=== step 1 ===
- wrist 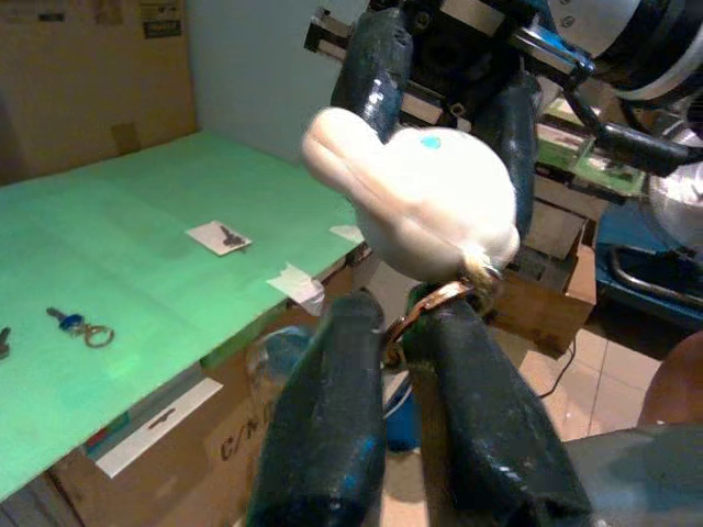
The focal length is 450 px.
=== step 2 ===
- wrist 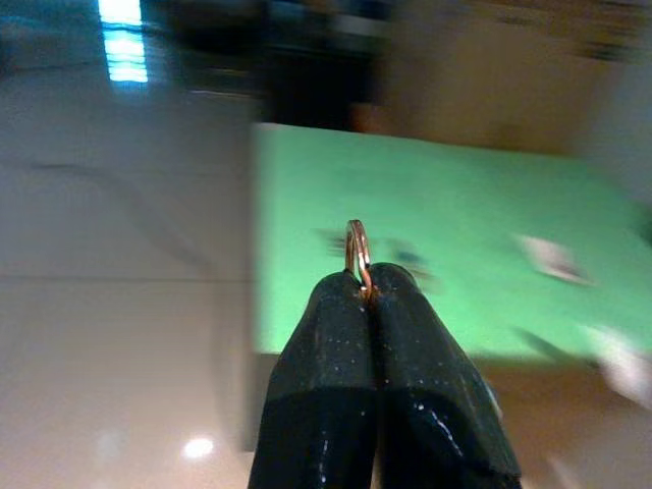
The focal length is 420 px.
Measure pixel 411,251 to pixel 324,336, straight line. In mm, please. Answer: Just about 423 millimeters.
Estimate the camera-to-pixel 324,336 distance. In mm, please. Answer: 66 millimeters, roughly.
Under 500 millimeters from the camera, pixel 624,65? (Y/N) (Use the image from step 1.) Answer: Y
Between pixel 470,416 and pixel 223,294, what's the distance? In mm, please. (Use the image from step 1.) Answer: It's about 457 millimeters.
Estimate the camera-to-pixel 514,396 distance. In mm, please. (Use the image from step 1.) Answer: It's 65 millimeters away.
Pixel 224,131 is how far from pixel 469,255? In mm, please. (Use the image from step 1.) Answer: Best guess: 859 millimeters.
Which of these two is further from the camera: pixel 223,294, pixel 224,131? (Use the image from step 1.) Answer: Pixel 224,131 is deeper.
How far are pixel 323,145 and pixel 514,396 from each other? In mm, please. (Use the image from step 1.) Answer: Approximately 56 millimeters.
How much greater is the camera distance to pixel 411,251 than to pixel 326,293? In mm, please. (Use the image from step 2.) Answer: 399 millimeters farther.
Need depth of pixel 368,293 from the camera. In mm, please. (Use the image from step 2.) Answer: About 81 millimeters from the camera.
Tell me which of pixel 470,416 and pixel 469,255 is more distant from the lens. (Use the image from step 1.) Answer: Pixel 469,255.
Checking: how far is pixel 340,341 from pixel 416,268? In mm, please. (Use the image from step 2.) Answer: That's roughly 402 millimeters.
